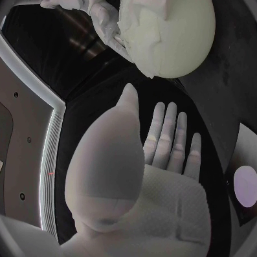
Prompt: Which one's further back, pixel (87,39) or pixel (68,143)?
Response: The more distant is pixel (68,143).

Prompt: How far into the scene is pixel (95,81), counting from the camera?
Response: 918 mm from the camera.

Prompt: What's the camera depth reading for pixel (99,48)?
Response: Looks like 776 mm.

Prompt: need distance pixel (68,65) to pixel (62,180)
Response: I get 1098 mm.

